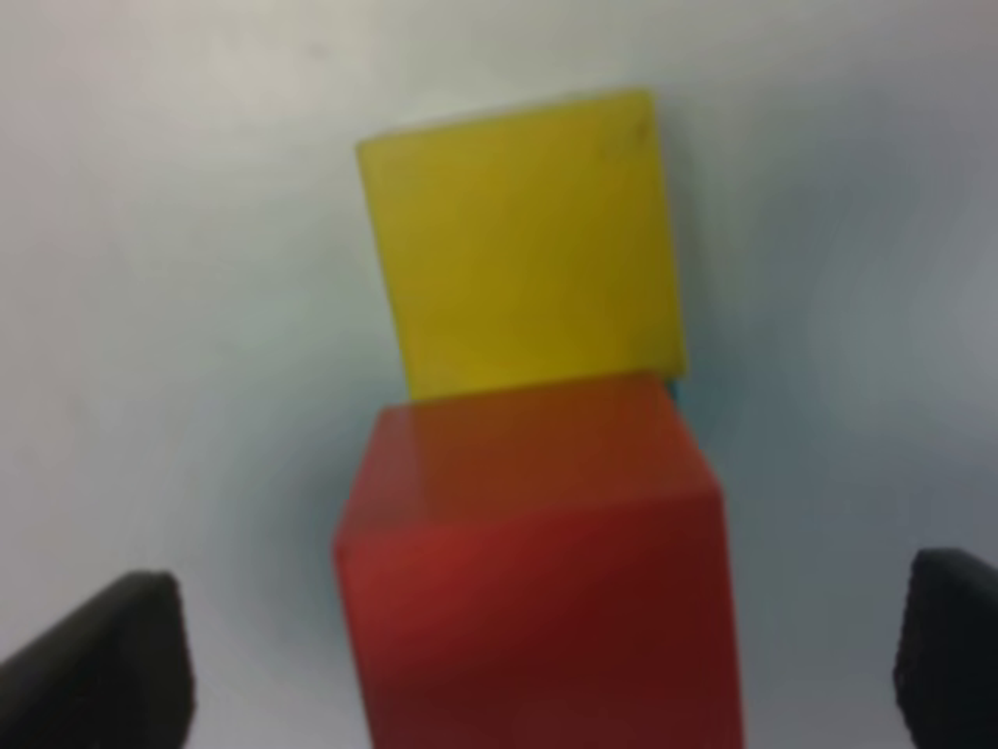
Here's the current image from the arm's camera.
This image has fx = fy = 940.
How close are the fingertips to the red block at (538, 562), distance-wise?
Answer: 2.2 cm
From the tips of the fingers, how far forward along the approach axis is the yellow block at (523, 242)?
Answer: 3.1 cm
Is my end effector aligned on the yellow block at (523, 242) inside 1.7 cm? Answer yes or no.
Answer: no
